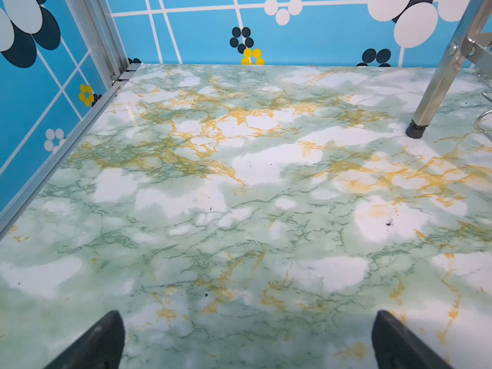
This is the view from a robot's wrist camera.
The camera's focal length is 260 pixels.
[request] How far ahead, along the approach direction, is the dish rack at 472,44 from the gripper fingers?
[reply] 16.2 cm.
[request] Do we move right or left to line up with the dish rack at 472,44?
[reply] Right.
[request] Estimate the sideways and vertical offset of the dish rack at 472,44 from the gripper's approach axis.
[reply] Right: 18.2 cm / up: 8.6 cm.
